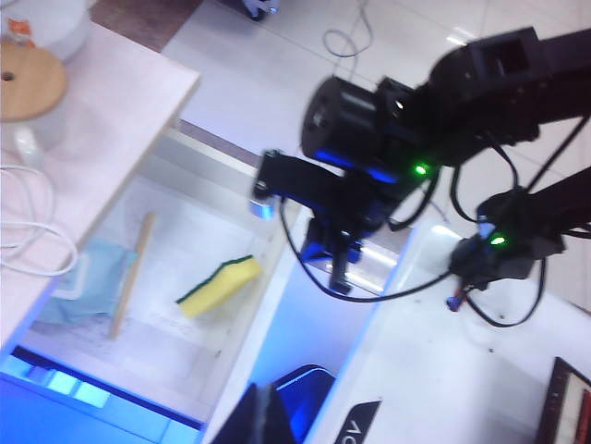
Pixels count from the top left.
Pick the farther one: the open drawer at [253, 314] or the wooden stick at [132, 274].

wooden stick

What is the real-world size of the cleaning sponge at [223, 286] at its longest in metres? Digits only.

0.121

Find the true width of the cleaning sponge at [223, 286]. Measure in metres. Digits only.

0.040

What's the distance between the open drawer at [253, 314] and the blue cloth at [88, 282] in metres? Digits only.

0.235

